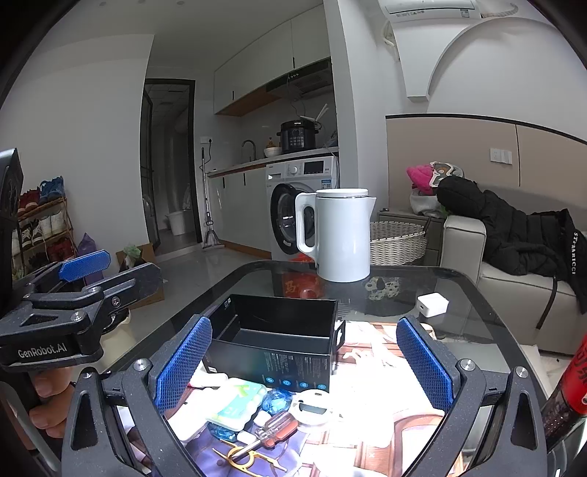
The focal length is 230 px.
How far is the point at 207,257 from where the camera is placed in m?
2.186

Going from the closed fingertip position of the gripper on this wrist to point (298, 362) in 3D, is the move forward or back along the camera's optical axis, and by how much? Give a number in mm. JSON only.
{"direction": "forward", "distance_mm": 98}

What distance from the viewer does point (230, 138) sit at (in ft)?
8.102

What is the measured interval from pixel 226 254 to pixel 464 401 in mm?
2353

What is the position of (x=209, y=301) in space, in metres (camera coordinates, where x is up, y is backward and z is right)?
(-0.115, -0.508, -0.231)

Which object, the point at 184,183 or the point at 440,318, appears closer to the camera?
the point at 440,318

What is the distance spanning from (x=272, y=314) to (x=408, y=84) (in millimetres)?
1785

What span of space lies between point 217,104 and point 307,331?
2.839 meters

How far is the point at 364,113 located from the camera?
116.9 cm

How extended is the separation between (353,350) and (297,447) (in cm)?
17.6

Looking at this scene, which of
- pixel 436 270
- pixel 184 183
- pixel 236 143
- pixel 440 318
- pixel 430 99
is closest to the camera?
pixel 440 318

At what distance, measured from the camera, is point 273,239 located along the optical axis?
171.8 centimetres

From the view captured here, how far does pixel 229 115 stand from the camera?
236.8 centimetres

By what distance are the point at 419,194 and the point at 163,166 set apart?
313.6 centimetres

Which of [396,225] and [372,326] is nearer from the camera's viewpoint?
[372,326]

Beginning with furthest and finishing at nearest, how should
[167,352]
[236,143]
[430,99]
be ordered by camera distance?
1. [236,143]
2. [430,99]
3. [167,352]

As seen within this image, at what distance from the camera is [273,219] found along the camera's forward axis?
5.391 feet

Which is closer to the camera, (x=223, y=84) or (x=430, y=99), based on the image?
(x=430, y=99)

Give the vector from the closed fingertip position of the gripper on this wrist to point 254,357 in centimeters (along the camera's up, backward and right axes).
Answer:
(-8.2, -10.7, -5.8)

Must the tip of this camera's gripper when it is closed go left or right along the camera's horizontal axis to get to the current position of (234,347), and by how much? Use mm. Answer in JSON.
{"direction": "left", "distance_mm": 80}

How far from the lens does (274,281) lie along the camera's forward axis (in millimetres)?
578

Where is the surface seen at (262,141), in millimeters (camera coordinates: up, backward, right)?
(1296, -2320, -469)

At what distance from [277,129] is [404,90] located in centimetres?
138.6

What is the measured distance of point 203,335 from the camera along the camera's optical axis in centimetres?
9.8

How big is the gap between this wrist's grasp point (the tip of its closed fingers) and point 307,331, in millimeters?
231

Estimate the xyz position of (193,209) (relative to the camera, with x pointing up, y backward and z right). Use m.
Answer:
(0.522, -2.378, -1.286)

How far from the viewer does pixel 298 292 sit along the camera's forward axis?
0.514 m
